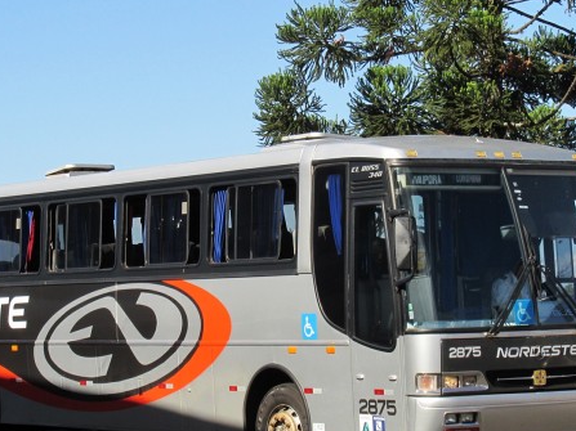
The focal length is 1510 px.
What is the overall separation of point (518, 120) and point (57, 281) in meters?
9.17

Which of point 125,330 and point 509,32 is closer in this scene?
point 125,330

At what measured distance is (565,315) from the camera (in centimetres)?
1390

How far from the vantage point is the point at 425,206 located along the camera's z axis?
1369 centimetres

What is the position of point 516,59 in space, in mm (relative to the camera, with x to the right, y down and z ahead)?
(3600, -2461, 23936)

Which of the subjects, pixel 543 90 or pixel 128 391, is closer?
pixel 128 391

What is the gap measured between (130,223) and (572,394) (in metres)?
5.71

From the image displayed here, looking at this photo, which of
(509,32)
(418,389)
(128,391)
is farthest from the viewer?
(509,32)

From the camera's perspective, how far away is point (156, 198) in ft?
54.9

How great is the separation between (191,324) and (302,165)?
7.98ft

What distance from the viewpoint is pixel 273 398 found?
14.8 m

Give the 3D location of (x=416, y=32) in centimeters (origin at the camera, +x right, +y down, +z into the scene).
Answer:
(219, -311, 2572)

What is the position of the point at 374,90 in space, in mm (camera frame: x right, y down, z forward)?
(1440, -2086, 25240)

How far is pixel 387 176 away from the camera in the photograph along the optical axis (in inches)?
542

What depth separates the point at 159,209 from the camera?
54.7ft

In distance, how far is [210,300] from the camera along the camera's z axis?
51.6ft

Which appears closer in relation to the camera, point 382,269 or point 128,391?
point 382,269

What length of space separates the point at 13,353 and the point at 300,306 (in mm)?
5740

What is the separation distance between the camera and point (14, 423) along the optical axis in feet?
61.9

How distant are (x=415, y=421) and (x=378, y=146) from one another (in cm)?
260

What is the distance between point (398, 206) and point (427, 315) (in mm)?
1051

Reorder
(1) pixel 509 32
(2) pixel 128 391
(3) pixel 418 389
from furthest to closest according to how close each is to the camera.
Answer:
(1) pixel 509 32 > (2) pixel 128 391 > (3) pixel 418 389

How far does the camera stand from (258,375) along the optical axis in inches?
595
